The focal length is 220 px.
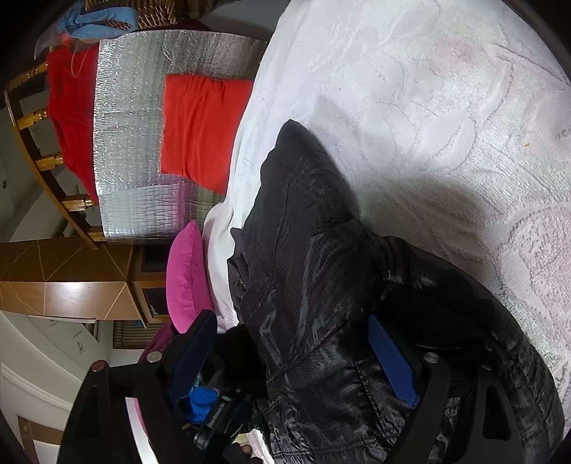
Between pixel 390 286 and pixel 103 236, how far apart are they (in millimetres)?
1344

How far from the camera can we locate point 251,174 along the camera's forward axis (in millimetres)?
403

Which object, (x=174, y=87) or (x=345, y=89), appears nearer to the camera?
(x=345, y=89)

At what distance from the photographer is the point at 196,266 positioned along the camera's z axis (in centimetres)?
60.0

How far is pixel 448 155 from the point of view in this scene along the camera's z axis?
92 millimetres

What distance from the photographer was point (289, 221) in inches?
7.43

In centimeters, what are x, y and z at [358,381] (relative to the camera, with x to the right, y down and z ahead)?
(5.0, 9.5, 13.5)

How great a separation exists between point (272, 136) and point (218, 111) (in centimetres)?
38.3

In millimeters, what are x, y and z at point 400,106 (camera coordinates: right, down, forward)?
(77, -101, 113)

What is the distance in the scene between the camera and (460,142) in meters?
0.08

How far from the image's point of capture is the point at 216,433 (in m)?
0.19

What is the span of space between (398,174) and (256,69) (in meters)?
0.79

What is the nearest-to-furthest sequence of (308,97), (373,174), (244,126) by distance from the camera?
1. (373,174)
2. (308,97)
3. (244,126)

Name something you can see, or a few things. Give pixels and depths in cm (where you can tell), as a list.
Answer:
- wooden cabinet (71, 278)
- silver foil panel (132, 143): 63.6 cm

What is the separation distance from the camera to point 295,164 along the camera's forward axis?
0.18m

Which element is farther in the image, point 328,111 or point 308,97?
point 308,97

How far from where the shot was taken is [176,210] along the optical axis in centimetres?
95.4

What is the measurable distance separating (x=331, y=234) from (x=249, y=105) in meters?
0.48
